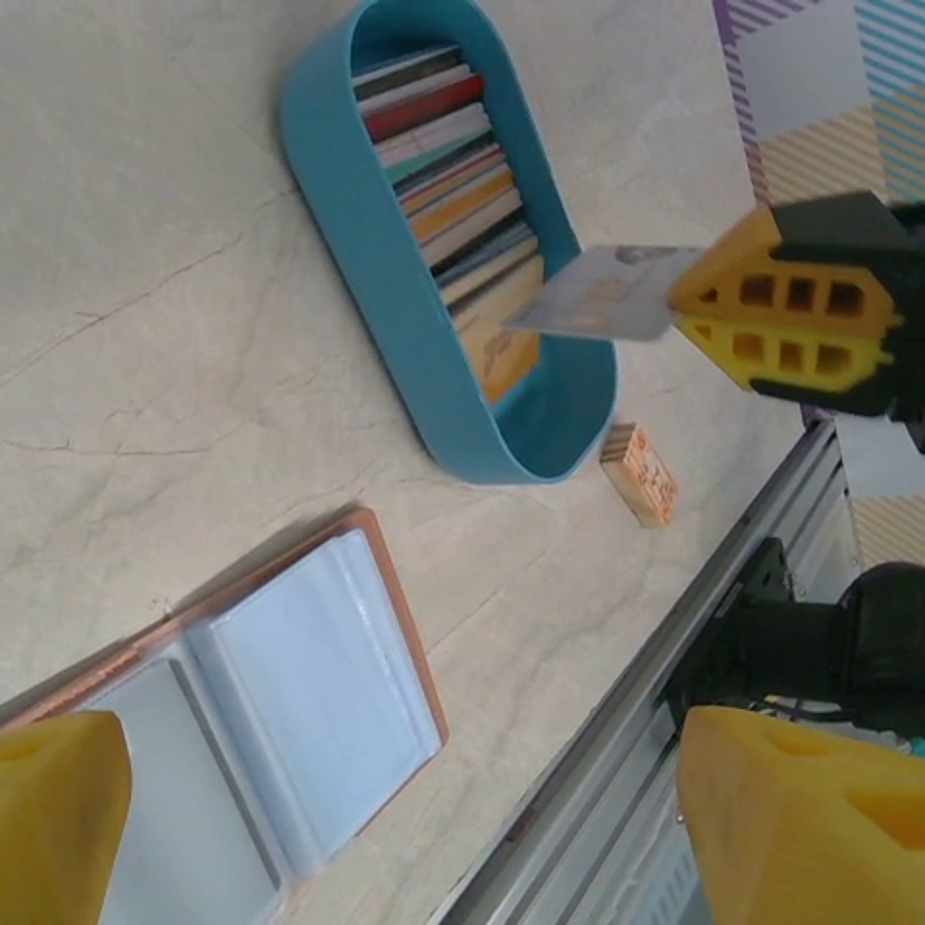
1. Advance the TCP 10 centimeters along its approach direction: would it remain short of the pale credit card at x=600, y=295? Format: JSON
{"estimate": true}
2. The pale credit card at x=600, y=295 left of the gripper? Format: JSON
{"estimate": false}
